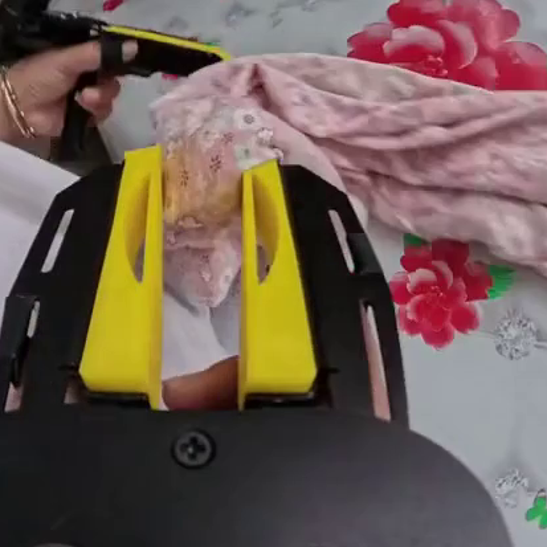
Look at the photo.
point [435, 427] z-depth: 27.3 cm
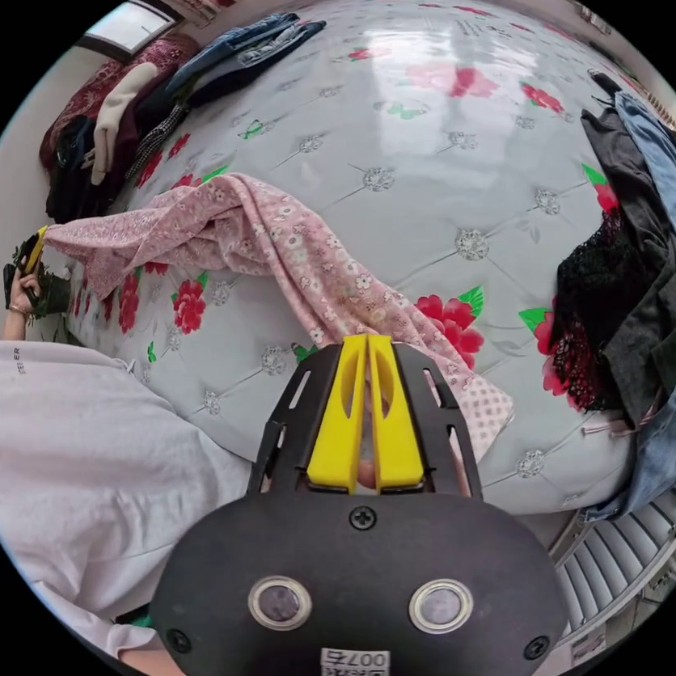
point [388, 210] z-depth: 20.6 cm
